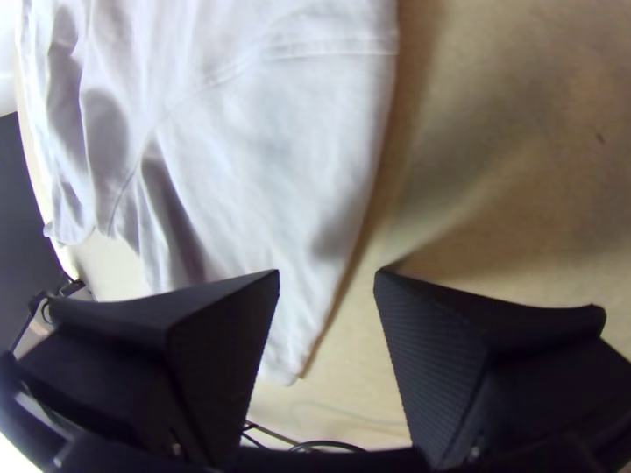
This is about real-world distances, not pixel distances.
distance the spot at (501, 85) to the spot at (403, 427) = 8 inches
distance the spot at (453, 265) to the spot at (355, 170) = 2 inches
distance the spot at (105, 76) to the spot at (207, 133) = 4 inches
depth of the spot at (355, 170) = 4 inches
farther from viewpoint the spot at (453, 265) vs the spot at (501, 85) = the spot at (453, 265)
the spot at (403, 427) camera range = 6 inches
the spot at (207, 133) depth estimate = 5 inches
